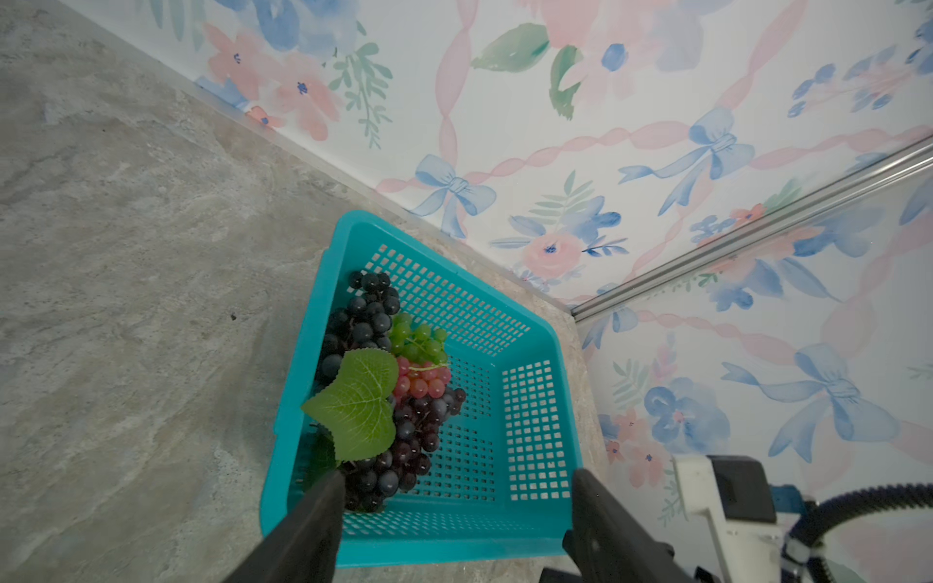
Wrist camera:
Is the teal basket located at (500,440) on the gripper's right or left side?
right
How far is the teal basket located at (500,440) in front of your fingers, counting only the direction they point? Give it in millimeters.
264
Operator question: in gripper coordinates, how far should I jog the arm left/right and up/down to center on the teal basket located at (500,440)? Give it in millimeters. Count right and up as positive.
58, -288
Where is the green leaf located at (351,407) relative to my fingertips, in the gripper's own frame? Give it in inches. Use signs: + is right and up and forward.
-3.0, -3.1, 4.3
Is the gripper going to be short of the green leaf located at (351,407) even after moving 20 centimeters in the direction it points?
Nope
